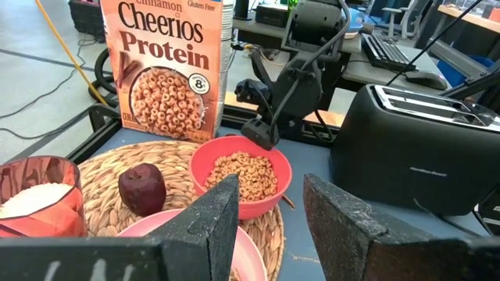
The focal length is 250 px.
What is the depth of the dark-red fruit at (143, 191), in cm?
34.0
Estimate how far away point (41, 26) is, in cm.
344.4
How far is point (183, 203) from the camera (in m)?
0.394
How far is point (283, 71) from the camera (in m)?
0.337
